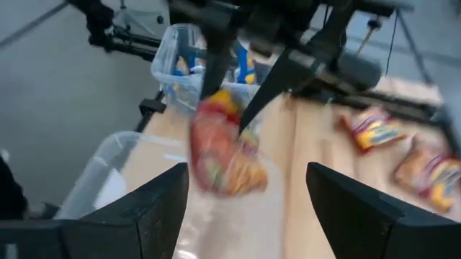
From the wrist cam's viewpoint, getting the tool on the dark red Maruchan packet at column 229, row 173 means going down.
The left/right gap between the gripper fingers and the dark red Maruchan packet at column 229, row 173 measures 10 millimeters left.
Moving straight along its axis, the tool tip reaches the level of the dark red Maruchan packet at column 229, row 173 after 55 millimeters.
